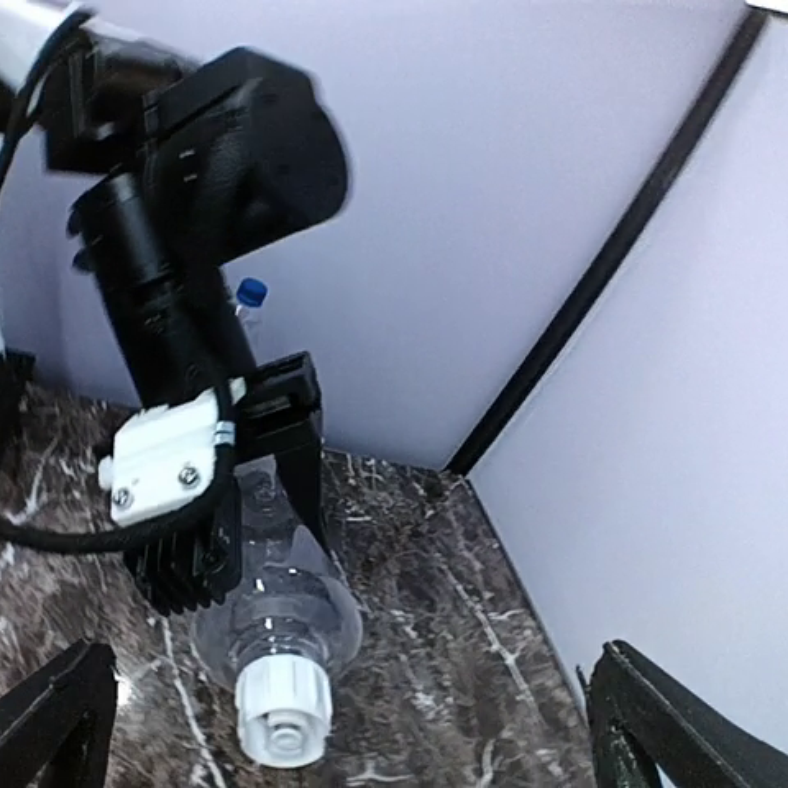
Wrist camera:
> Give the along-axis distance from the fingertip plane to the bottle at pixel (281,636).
2.6 in.
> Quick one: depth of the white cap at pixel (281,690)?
6.2 in.
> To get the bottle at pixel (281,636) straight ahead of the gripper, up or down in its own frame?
Down.
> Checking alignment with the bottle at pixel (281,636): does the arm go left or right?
Left.
